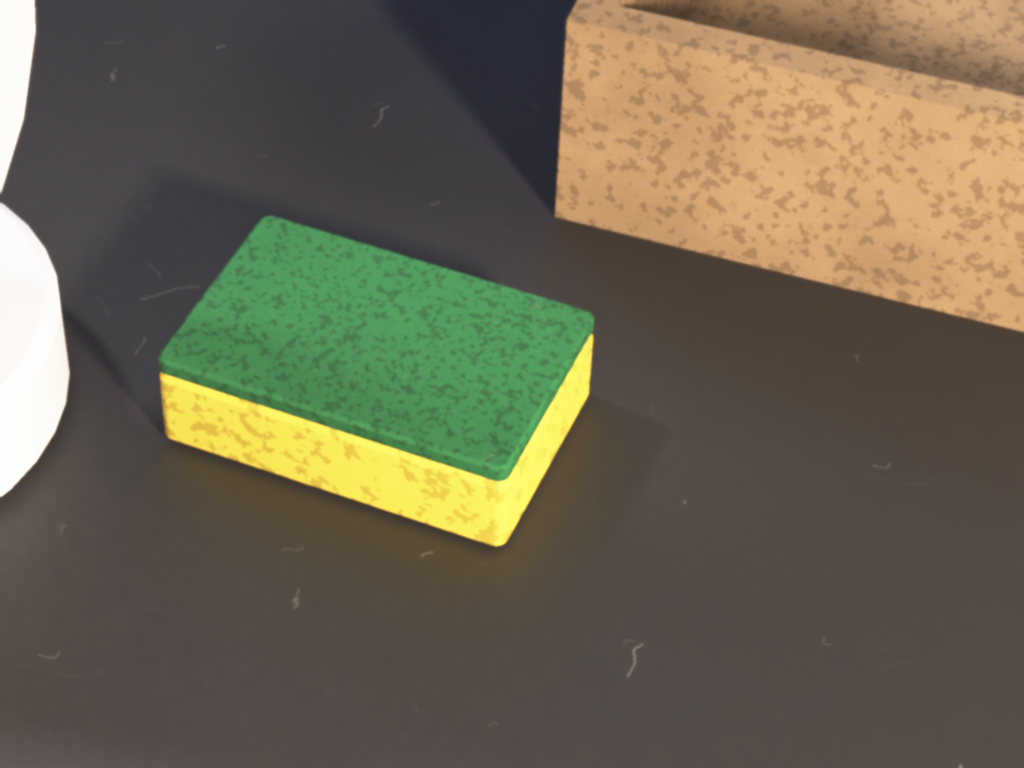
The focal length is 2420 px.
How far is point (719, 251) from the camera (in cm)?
73.8
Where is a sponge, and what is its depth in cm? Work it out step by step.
Location: (378, 378)
Endpoints: (190, 312), (564, 436)
Size in the image = sqrt((564 - 190)^2 + (436 - 312)^2) = 394 px
True size: about 10.9 cm
Distance = focal length * true size / size in the image = 2420 * 10.9 / 394 = 66.9 cm
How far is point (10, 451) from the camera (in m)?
0.65
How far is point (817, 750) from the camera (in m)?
0.61
